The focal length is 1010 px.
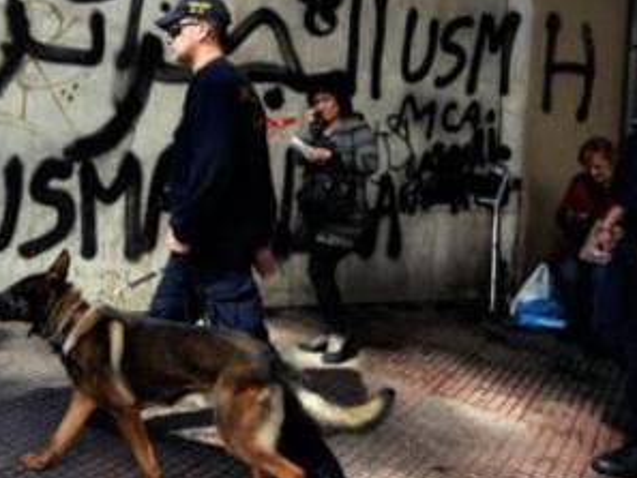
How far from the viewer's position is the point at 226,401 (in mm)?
3500

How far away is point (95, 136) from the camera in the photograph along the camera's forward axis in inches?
249

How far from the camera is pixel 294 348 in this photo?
6.14 metres

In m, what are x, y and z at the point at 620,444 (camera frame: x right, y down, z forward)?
(1.45, 1.00, 5.15)

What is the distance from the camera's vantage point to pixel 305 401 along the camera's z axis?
3612 mm

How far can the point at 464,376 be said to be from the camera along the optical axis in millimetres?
6156

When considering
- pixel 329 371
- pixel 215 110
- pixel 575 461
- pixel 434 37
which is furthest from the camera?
pixel 434 37

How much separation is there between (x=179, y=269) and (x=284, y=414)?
83 cm

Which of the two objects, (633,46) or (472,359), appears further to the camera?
(633,46)

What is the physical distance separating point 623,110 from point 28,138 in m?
5.41

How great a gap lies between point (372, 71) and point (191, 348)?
4466mm

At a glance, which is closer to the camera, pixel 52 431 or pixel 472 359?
pixel 52 431

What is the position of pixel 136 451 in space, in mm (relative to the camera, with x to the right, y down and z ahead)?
(-665, 777, 3647)

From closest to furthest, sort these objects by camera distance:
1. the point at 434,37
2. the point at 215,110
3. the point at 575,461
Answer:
1. the point at 215,110
2. the point at 575,461
3. the point at 434,37

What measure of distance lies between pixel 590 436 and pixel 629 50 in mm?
4921

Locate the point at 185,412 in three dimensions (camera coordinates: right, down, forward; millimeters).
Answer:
(-632, 826, 4765)

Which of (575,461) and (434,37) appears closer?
(575,461)

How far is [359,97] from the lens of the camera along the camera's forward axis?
761cm

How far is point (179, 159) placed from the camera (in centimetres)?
392

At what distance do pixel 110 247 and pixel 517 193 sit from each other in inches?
143

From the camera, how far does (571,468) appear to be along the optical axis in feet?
15.5

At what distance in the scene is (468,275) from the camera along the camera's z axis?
8465 millimetres

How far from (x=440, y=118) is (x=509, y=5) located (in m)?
1.15
